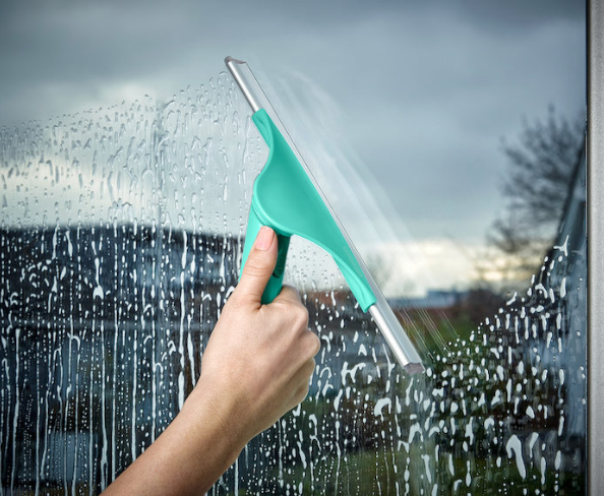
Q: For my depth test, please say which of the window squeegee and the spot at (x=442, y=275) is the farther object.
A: The spot at (x=442, y=275).
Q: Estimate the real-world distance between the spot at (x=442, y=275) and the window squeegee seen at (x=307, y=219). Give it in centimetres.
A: 21.2 centimetres.
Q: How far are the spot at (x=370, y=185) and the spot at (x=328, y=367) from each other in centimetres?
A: 20.1 centimetres.
